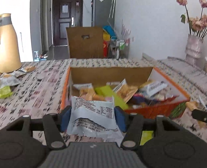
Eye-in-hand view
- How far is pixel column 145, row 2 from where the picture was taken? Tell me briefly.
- Approximately 136 centimetres.
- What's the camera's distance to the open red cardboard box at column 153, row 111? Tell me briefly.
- Roughly 25 centimetres from the viewpoint.
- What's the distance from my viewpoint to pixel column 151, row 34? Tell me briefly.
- It's roughly 138 centimetres from the lens.
